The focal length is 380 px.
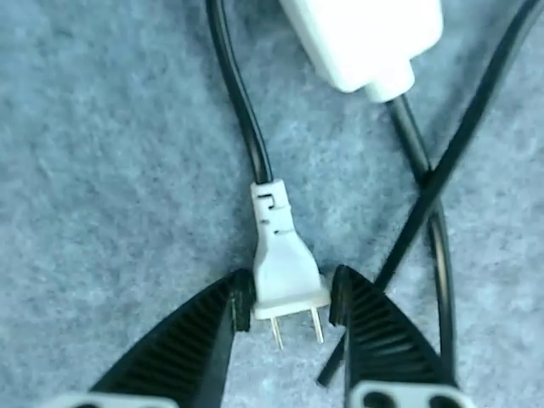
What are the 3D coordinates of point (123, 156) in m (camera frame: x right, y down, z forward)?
(-0.042, -0.012, 0.100)

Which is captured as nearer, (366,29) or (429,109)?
(366,29)

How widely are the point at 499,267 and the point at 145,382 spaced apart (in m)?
0.11

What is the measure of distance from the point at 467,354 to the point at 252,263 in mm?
89

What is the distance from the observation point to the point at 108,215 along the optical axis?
106 millimetres

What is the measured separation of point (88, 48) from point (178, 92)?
22 mm

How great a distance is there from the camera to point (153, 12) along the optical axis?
3.48 inches

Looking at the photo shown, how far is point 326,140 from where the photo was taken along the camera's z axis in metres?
0.10

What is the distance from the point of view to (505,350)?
0.14 m

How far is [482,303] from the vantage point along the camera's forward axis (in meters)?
0.13

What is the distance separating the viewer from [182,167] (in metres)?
0.10

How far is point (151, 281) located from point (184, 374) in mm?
39

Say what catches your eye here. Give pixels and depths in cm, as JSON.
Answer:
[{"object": "plug", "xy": [285, 263], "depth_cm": 10.5}]

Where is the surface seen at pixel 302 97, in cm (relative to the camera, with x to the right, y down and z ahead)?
(0.5, -2.8, 9.9)

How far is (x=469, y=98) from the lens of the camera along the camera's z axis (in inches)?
4.11

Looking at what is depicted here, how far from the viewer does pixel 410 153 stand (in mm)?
107

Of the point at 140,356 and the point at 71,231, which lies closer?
the point at 140,356

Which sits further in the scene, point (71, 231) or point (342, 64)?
point (71, 231)
